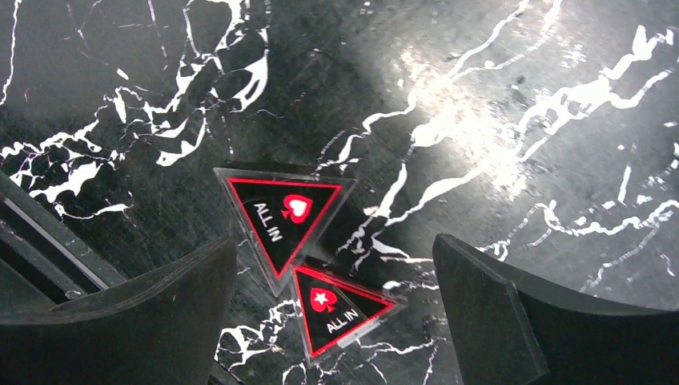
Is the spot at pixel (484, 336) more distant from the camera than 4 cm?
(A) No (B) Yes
B
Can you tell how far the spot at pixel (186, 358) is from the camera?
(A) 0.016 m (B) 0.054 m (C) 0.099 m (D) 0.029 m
C
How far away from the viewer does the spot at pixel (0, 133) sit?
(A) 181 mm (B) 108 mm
A
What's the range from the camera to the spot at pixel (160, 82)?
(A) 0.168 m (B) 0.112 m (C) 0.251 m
A
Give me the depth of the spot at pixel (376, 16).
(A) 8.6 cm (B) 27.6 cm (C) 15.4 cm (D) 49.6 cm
C
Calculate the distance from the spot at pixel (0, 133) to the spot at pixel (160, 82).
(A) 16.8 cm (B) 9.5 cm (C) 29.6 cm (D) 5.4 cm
B
